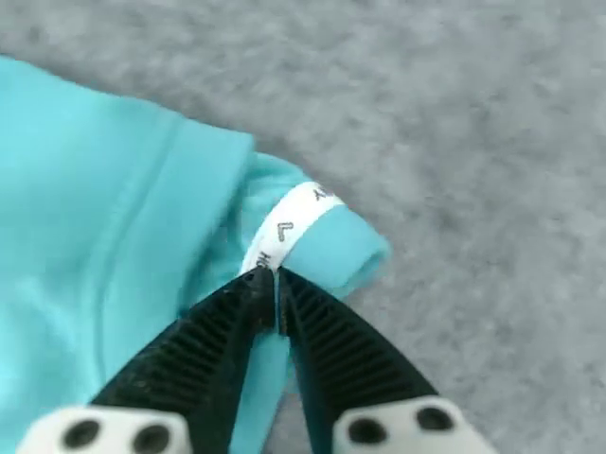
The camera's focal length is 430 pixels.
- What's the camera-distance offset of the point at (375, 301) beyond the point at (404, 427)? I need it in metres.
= 0.079
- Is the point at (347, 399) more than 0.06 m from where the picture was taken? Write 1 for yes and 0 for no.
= 1
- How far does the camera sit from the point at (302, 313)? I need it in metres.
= 0.108
